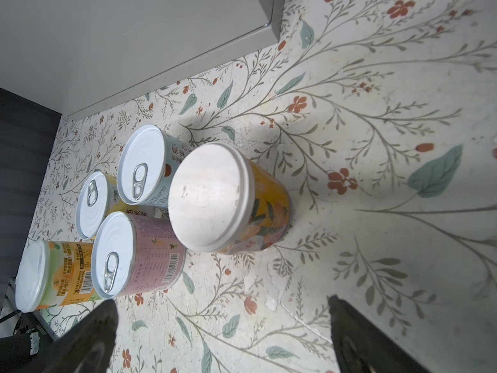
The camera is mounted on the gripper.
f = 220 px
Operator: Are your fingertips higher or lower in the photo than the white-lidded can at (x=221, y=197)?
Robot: lower
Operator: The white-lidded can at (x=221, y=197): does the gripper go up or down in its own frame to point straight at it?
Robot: up
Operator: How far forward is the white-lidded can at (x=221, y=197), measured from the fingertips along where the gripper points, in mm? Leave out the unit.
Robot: 47
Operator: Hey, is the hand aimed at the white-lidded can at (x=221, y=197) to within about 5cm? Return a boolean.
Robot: true
